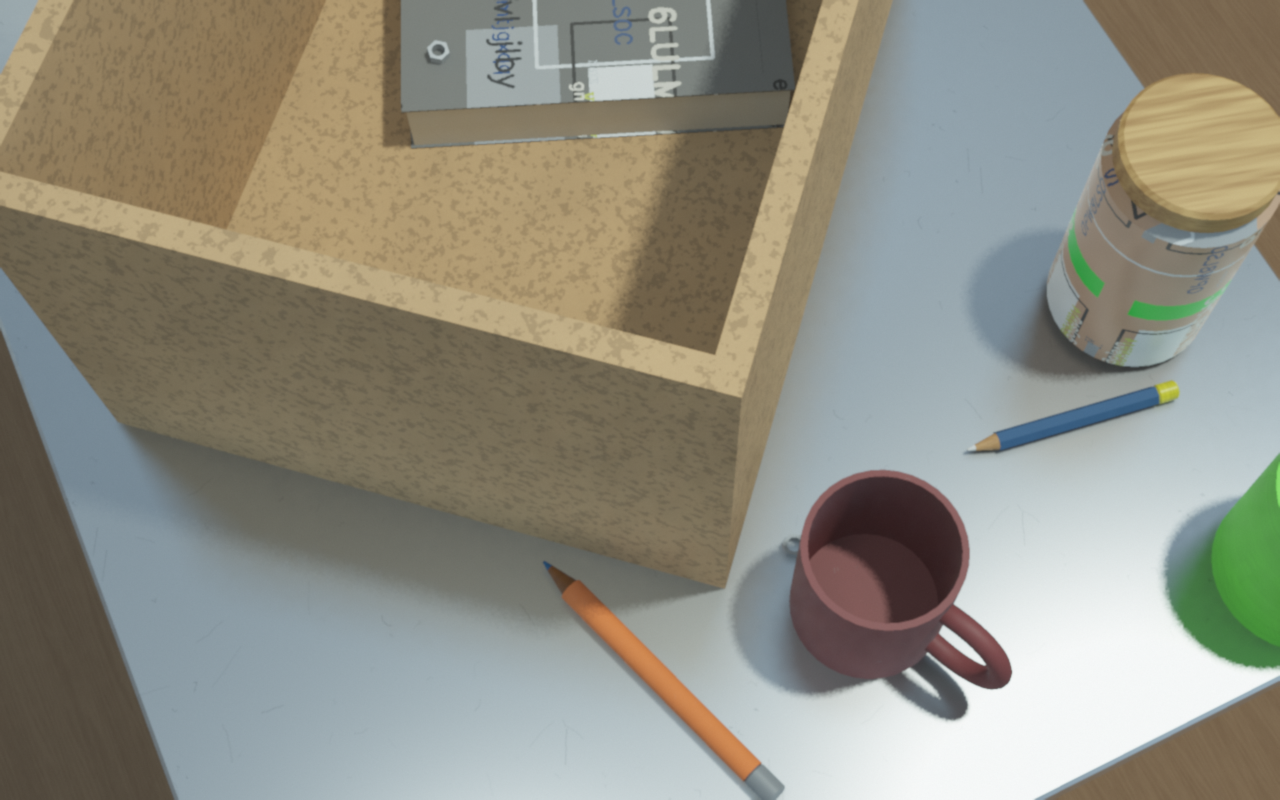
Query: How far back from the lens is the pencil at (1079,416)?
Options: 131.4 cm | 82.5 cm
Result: 82.5 cm
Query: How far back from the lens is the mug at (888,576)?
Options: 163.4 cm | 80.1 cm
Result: 80.1 cm
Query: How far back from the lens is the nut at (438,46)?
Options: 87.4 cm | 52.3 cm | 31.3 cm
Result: 87.4 cm
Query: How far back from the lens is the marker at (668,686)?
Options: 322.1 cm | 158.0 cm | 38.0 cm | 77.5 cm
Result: 77.5 cm
